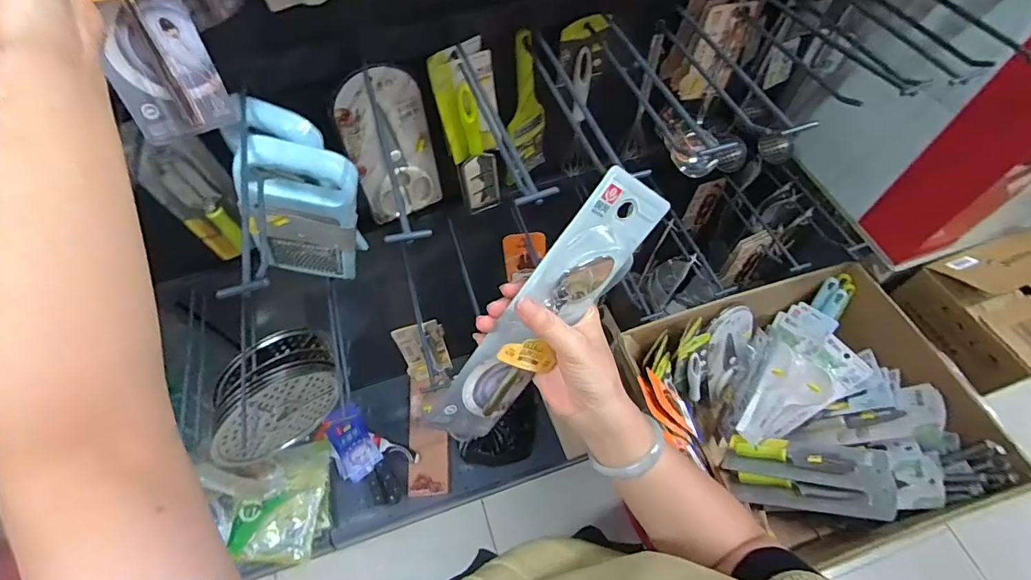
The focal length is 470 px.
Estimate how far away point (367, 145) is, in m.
0.68
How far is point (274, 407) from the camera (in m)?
0.76
